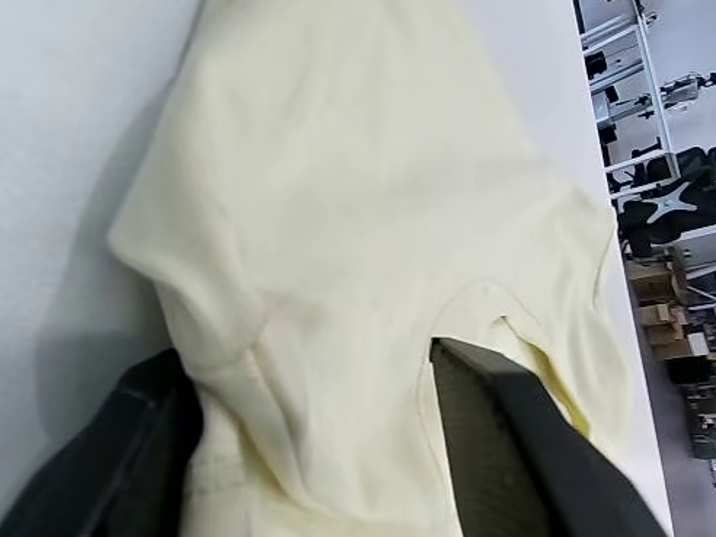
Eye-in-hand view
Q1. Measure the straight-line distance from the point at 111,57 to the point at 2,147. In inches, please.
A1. ~1.1 inches

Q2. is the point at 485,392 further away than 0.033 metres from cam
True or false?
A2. True

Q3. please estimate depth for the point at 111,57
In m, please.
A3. ~0.090 metres

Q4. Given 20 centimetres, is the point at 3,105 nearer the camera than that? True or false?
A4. True

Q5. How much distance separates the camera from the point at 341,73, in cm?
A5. ~13.4 centimetres

